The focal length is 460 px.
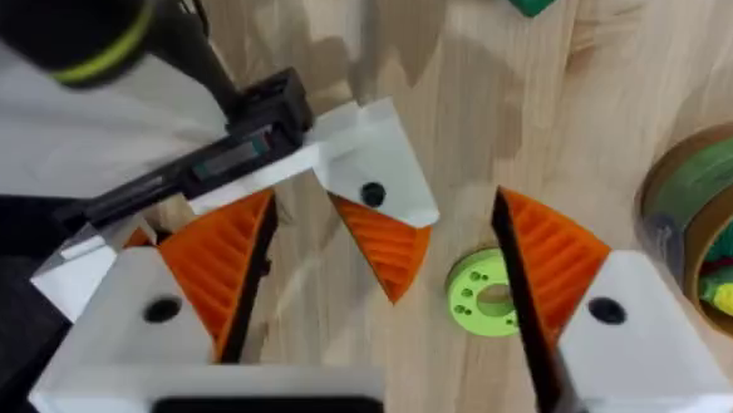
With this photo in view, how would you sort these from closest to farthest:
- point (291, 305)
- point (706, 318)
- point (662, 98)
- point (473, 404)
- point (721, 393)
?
1. point (721, 393)
2. point (706, 318)
3. point (662, 98)
4. point (291, 305)
5. point (473, 404)

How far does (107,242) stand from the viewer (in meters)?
0.21

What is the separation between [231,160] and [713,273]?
33.0 centimetres

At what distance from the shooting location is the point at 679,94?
34.1 cm

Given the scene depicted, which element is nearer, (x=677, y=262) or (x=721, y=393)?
(x=721, y=393)

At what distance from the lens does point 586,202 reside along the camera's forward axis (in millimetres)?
389

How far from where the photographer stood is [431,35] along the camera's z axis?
33.3 centimetres

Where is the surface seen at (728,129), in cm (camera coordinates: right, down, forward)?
(27.0, -5.7, 33.4)

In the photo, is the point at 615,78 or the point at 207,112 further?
the point at 615,78

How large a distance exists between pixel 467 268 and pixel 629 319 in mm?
280

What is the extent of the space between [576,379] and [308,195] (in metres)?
0.31

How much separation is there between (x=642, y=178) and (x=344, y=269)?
0.27 meters

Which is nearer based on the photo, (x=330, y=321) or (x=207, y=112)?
(x=207, y=112)

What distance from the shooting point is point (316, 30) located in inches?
13.27

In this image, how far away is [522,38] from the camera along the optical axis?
329 millimetres

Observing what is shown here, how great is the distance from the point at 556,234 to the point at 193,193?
13.7 cm

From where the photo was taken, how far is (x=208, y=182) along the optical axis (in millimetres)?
179

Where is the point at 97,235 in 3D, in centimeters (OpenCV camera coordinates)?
(-11.8, 1.3, 20.4)

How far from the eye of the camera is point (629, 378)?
11.0cm

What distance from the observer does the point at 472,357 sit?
0.48m

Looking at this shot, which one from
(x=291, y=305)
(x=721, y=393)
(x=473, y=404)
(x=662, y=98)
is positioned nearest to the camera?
(x=721, y=393)

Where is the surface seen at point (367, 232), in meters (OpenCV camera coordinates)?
(0.000, 0.013, 0.223)

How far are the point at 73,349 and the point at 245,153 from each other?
3.34 inches
